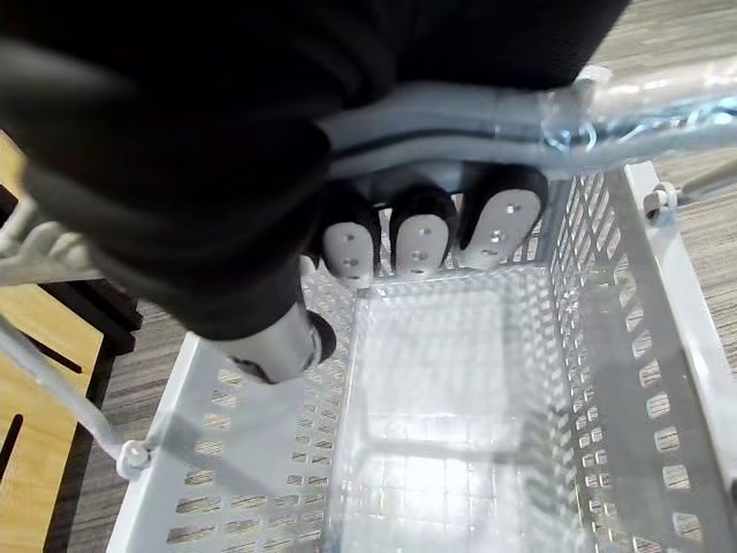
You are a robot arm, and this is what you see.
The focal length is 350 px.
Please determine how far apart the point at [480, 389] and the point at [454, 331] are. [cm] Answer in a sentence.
The real-world distance between the point at [480, 389] and the point at [454, 331] is approximately 6.6 cm.
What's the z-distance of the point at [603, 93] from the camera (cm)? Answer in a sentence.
Along the camera's viewing axis, the point at [603, 93] is 6.7 cm out.
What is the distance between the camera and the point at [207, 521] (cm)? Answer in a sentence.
In this image, the depth of the point at [207, 521] is roughly 19.1 cm.
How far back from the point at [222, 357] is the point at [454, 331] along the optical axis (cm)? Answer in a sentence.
How much farther the point at [454, 331] is than the point at [222, 357] from the camera: 16.6 cm.
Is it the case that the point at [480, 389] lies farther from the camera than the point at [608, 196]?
Yes
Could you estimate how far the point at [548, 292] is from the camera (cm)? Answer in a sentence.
The range from the camera to the point at [548, 292] is 35.3 cm.
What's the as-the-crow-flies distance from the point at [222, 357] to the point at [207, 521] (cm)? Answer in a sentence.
The actual distance between the point at [222, 357] and the point at [207, 521] is close to 8.9 cm.
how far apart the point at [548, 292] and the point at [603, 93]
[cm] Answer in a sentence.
A string stretched from the point at [548, 292] to the point at [603, 93] would measure 32.3 cm.
